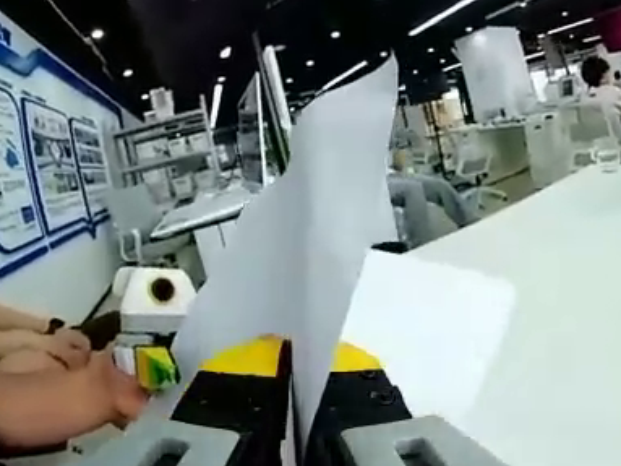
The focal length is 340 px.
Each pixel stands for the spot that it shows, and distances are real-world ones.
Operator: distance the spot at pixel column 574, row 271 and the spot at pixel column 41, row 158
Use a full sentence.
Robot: A string stretched from the spot at pixel column 574, row 271 to the spot at pixel column 41, row 158 would measure 3.01 metres.
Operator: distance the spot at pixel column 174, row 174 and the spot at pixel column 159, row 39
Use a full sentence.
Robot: A string stretched from the spot at pixel column 174, row 174 to the spot at pixel column 159, row 39 would measure 4.35 metres.
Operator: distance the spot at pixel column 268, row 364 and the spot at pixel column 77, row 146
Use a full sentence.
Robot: A string stretched from the spot at pixel column 268, row 364 to the spot at pixel column 77, row 146 would measure 3.75 metres.
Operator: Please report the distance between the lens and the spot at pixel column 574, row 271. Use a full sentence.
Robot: Relative to the camera, the spot at pixel column 574, row 271 sits at a depth of 0.35 metres.
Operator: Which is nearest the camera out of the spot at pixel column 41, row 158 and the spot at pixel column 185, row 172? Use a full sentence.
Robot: The spot at pixel column 41, row 158 and the spot at pixel column 185, row 172 differ in depth, and the closer of them is the spot at pixel column 41, row 158.
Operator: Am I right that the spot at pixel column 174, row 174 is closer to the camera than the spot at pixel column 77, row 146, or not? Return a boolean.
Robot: False
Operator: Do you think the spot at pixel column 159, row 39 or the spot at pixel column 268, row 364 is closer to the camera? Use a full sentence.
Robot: Of the spot at pixel column 159, row 39 and the spot at pixel column 268, row 364, the shallower in depth is the spot at pixel column 268, row 364.
